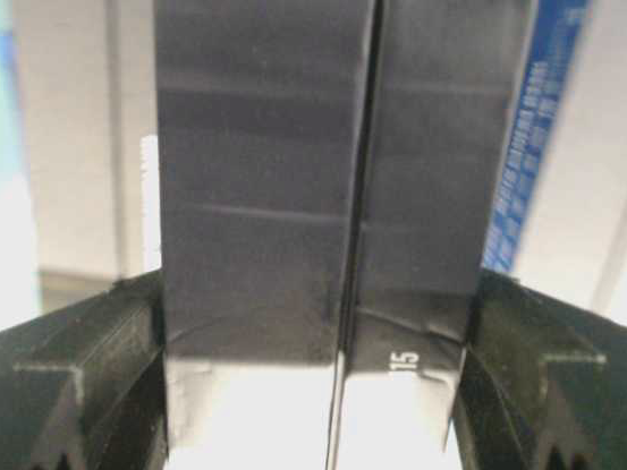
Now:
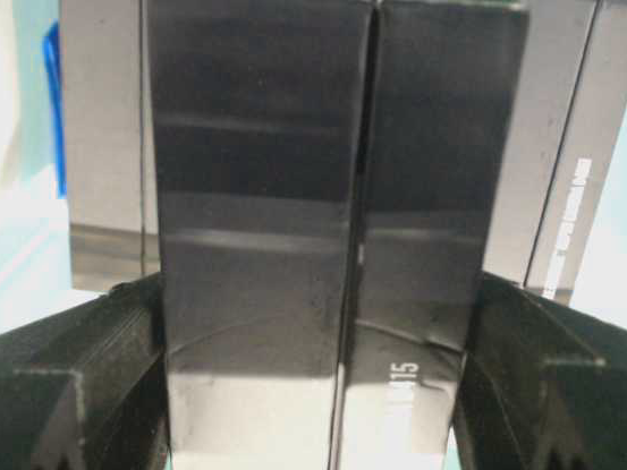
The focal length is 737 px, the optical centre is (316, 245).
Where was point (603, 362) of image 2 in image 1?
on the gripper
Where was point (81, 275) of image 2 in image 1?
hidden
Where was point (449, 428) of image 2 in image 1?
moved
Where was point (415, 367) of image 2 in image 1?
moved
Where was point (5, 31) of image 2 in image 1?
out of view
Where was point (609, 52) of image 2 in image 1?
out of view
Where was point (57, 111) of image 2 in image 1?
hidden
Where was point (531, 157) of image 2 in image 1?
[594, 200]
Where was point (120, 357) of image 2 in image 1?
on the gripper
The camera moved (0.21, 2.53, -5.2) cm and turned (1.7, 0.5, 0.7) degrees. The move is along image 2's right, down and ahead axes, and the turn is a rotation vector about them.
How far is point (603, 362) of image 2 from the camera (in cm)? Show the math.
Same point in image 1: it moves with the camera, so can't triangulate
Depth by eye ≈ 9.2 cm
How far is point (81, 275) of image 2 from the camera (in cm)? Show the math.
Same point in image 1: hidden, so can't triangulate
Depth by eye ≈ 30.8 cm
